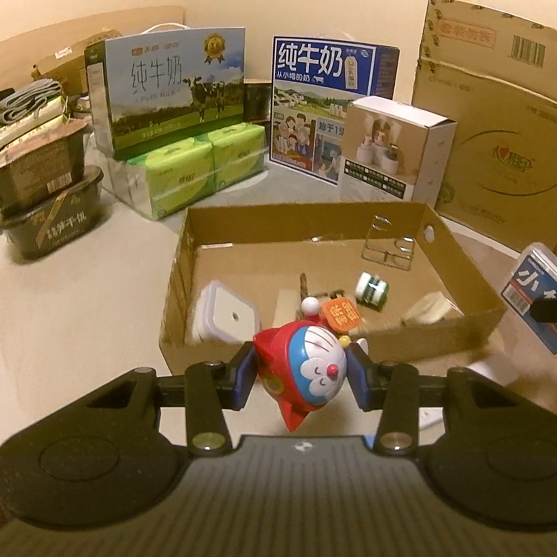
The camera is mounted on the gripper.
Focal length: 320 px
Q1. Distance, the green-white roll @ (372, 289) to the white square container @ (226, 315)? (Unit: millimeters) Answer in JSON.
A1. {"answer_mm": 162}

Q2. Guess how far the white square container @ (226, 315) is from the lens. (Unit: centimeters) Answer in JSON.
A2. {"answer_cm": 27.8}

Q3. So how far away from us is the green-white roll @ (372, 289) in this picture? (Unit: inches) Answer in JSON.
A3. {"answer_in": 13.7}

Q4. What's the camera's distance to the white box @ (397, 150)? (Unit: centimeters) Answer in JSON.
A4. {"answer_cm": 40.7}

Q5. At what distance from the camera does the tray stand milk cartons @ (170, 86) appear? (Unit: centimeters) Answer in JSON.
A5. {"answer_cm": 42.3}

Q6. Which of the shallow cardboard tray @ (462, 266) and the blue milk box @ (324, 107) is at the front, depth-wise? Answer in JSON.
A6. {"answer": "shallow cardboard tray"}

